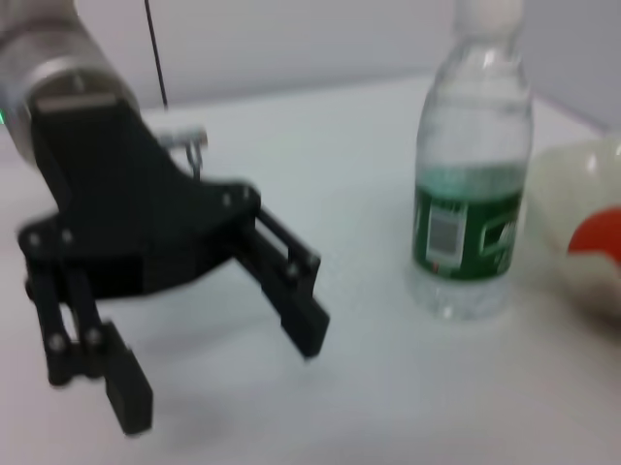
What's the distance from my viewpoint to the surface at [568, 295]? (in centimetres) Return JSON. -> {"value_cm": 37.2}
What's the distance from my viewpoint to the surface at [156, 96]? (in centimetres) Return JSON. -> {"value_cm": 70.6}
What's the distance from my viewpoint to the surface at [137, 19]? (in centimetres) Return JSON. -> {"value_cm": 65.8}
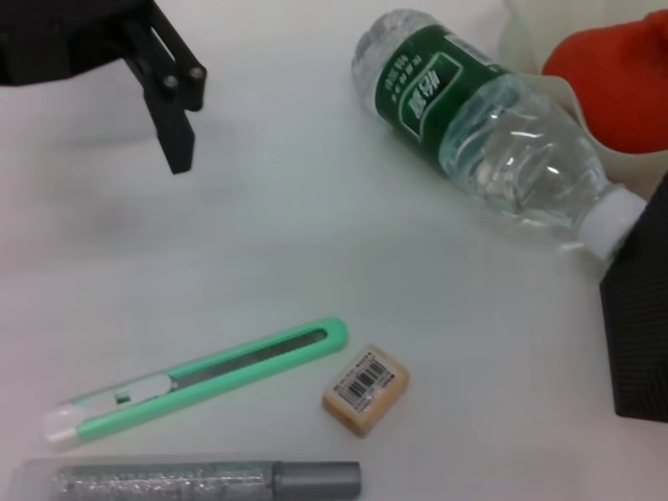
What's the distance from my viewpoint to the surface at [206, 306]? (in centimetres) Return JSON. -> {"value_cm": 29.6}
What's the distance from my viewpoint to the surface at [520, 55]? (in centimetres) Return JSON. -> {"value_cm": 35.7}
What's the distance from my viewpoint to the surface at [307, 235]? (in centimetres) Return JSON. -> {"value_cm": 32.6}
